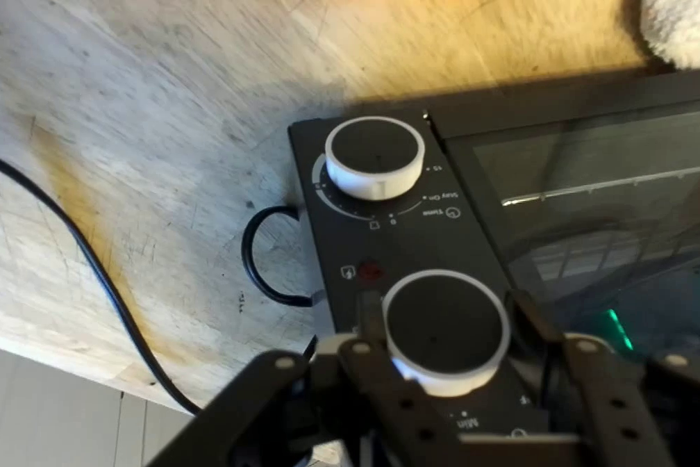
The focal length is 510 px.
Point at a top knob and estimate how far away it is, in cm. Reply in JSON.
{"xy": [373, 144], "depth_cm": 22.6}
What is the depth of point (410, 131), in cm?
23.1
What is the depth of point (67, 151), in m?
0.27
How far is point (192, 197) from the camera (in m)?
0.30
